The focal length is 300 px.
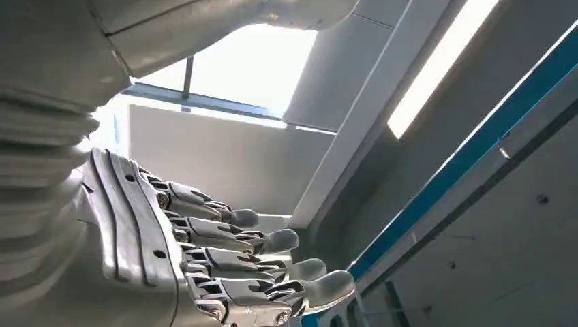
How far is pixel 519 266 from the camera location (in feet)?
7.68

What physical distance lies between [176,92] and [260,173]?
1551mm

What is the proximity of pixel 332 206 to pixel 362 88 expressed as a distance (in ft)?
6.47

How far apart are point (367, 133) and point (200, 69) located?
2.16 metres

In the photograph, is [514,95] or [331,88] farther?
[331,88]

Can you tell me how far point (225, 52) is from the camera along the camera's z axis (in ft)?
10.01

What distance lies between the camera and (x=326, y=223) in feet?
16.04

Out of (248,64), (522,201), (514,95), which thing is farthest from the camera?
(248,64)

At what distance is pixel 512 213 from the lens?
236.7 centimetres

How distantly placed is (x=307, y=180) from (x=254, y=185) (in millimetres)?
791

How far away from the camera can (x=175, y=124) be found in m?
3.42

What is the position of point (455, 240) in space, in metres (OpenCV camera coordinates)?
(1.618, 0.736, 2.856)

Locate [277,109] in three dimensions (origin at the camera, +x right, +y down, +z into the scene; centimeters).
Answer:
(-14.8, -69.7, 366.6)

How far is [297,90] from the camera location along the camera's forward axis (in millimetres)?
3294

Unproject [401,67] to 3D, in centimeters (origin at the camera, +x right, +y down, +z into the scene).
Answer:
(119.8, -105.2, 315.8)

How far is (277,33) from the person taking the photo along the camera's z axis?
2.96 m

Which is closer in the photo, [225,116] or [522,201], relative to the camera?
[522,201]

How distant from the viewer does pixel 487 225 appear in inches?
100.92

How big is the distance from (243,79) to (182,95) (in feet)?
2.33

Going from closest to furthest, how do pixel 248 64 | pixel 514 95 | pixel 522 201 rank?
pixel 514 95 → pixel 522 201 → pixel 248 64

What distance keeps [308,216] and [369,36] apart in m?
3.11

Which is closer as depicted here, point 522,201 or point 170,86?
point 522,201

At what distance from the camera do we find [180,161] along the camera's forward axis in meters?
3.80
